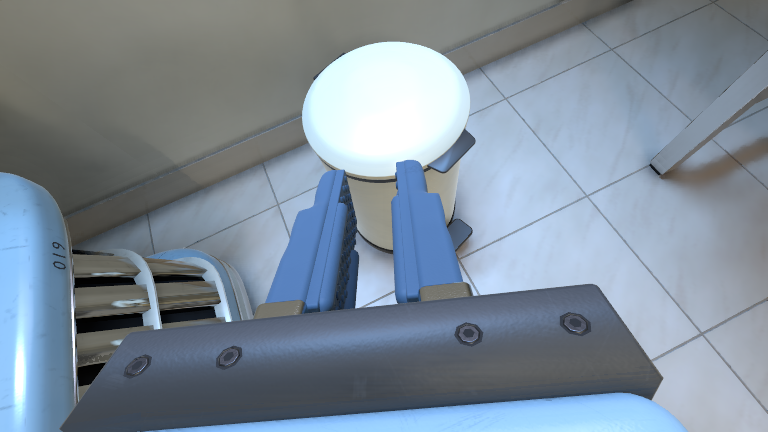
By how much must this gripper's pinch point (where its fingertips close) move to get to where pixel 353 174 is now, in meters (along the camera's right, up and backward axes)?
(-0.038, 0.046, -0.319)

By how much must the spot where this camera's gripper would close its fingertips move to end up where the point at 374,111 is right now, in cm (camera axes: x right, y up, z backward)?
(-0.9, 13.1, -31.6)

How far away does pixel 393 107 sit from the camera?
468 mm

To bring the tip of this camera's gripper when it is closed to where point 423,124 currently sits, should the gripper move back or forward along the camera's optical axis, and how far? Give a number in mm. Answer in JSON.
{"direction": "forward", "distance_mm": 309}

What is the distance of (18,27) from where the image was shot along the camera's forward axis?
1.654ft

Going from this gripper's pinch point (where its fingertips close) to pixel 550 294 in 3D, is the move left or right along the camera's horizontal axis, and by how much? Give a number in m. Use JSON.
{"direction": "right", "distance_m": 0.035}

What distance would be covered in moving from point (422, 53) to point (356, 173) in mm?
212

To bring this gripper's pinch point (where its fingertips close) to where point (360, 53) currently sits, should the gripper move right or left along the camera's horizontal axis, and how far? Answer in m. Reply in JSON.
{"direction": "left", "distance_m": 0.032}

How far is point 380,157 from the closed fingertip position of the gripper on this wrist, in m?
0.311

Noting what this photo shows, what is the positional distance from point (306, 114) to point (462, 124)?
0.226 m

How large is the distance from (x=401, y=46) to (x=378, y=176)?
0.218m

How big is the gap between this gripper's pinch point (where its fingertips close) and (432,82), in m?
0.382

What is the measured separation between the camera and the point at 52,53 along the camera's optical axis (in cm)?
54.7

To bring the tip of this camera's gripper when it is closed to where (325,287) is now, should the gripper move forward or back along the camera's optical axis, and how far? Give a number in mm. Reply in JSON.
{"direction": "back", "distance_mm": 64}

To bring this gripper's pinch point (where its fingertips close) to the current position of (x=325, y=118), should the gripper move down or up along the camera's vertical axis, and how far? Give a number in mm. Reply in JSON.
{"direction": "up", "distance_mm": 127}

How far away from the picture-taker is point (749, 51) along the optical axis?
889 millimetres

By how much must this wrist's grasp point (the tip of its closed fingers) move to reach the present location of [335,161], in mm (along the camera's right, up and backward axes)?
(-63, 65, -323)

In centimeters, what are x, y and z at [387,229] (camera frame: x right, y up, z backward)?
(0.7, -2.5, -65.2)

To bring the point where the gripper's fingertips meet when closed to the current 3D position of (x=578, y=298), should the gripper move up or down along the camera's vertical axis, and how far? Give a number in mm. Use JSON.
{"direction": "down", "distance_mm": 25}

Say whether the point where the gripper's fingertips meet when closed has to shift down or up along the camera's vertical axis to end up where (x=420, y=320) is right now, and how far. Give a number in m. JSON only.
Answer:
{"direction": "down", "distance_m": 0.029}
